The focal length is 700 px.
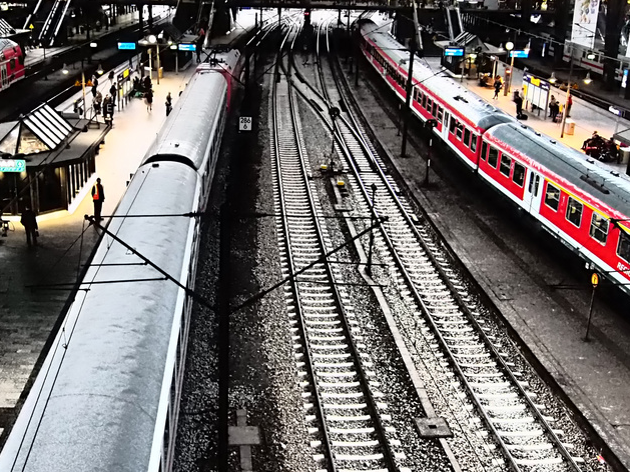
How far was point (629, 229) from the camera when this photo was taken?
48.5ft

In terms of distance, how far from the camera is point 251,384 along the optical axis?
1245 cm

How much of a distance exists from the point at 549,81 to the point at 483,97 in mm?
3492

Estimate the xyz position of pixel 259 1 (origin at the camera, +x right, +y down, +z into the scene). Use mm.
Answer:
(-4337, -18222, 52599)

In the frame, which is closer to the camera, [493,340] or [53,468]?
[53,468]

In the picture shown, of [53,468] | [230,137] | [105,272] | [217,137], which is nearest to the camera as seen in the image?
[53,468]

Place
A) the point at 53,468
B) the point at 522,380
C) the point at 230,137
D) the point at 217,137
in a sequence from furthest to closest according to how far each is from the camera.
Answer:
the point at 230,137, the point at 217,137, the point at 522,380, the point at 53,468

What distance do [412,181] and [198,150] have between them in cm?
1051

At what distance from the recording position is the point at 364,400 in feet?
40.3

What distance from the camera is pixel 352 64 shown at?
52.1 meters

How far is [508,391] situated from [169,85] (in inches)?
1317

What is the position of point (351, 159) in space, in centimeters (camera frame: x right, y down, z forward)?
(132, -303, 2714)

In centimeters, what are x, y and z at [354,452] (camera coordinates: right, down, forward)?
(55, 326, 1096)

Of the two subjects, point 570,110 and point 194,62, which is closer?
point 570,110

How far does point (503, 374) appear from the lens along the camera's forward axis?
13.3m

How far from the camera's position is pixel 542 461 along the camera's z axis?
11028mm

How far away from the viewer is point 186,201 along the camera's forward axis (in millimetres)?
13289

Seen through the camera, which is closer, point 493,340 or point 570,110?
point 493,340

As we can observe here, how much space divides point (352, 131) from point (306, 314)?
18413 mm

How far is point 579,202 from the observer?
16.7m

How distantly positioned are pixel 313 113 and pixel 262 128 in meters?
4.18

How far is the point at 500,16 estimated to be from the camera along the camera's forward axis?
2423 inches

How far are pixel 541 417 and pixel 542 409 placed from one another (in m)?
0.30
